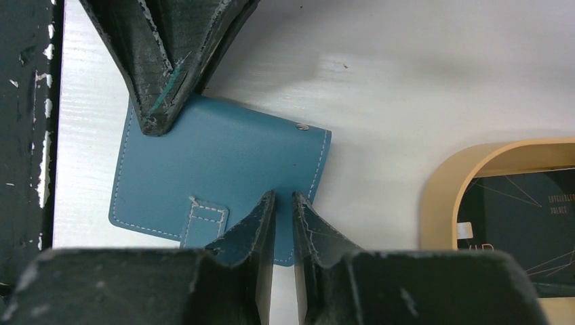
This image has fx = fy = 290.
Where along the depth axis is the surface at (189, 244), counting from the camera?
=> Close to 15.4 cm.
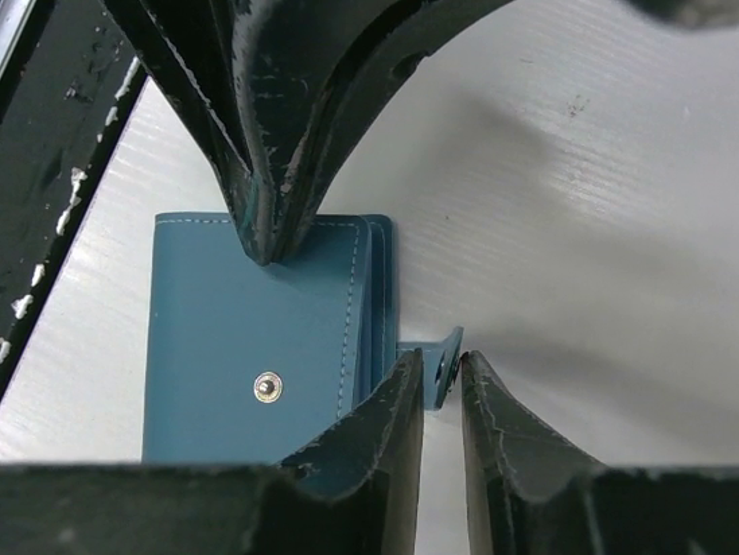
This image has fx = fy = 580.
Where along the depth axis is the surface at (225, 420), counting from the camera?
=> Close to 17.8 cm.
